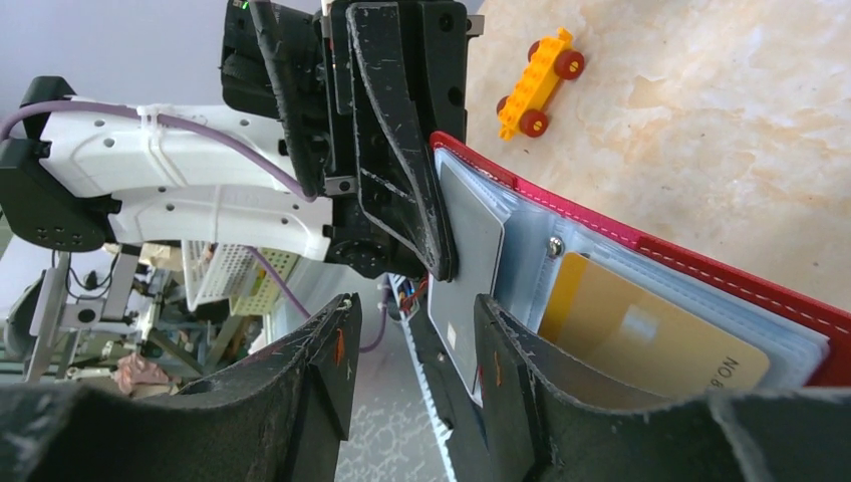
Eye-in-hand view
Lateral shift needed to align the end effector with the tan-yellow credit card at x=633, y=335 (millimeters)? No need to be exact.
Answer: 59 millimetres to the right.
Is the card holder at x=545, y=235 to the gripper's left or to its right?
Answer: Right.
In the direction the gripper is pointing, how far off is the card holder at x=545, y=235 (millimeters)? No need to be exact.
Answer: Around 9 millimetres.
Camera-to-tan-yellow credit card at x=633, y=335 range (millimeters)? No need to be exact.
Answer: Around 115 millimetres.
